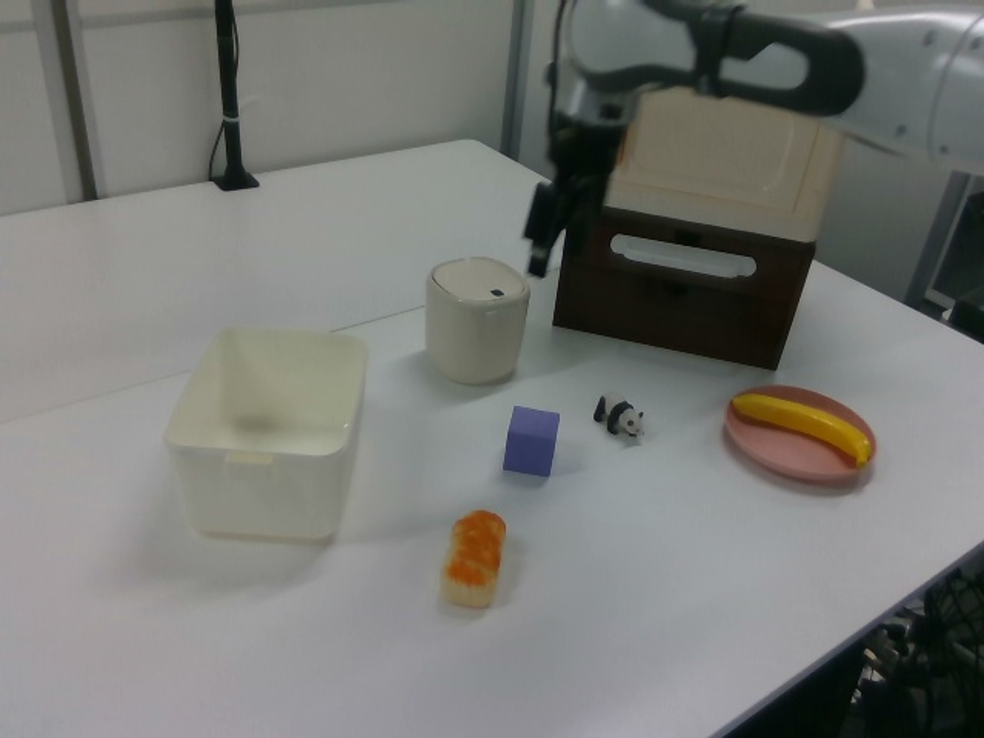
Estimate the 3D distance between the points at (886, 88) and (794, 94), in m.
0.062
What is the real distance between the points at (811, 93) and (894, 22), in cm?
7.2
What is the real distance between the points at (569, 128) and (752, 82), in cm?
26.1
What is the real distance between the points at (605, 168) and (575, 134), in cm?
4.5
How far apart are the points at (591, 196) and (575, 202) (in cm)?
3.5
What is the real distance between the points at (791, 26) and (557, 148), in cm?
30.8
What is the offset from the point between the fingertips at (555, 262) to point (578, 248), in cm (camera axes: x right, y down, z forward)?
2.8, -1.9, 2.9
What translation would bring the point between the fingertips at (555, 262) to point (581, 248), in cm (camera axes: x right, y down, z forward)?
3.1, -1.9, 2.7
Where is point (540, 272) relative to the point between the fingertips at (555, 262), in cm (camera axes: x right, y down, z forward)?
-1.9, 1.7, -4.7
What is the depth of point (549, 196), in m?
0.929
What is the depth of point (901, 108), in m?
0.657
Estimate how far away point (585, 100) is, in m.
0.900
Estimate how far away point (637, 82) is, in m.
0.760
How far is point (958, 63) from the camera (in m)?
0.625
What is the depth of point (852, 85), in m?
0.661
